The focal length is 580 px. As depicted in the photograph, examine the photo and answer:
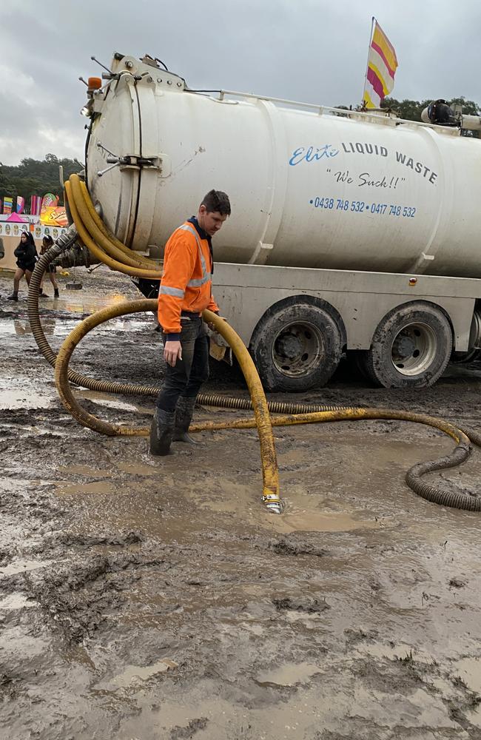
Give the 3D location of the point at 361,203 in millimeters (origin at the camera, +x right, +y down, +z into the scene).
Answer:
(1339, -1847, 6367)

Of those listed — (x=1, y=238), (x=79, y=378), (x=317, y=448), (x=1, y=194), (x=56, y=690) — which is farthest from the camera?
(x=1, y=194)

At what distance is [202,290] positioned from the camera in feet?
14.1

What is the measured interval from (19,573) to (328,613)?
1.45 metres

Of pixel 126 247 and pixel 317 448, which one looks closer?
pixel 317 448

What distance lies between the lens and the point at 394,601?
274cm

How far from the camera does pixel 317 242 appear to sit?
6.40 meters

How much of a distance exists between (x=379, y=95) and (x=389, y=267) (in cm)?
721

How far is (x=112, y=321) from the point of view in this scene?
11984 mm

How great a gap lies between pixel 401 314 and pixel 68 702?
5779 mm

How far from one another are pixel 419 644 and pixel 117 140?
510 cm

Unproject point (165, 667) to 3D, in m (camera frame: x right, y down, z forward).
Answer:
(-0.29, 1.13, 2.19)

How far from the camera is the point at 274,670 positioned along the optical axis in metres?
2.22

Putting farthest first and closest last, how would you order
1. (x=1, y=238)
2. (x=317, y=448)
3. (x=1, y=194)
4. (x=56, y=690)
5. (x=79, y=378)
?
(x=1, y=194) → (x=1, y=238) → (x=79, y=378) → (x=317, y=448) → (x=56, y=690)

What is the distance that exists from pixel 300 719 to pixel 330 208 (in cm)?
525

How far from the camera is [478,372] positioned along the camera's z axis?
29.5 ft

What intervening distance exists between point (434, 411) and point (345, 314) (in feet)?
4.81

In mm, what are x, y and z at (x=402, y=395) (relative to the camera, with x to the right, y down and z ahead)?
(1930, 303, 6836)

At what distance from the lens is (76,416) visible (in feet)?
15.5

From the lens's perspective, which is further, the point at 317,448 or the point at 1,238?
the point at 1,238

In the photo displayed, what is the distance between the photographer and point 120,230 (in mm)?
5840

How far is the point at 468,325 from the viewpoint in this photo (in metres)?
7.29

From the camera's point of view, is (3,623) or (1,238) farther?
(1,238)
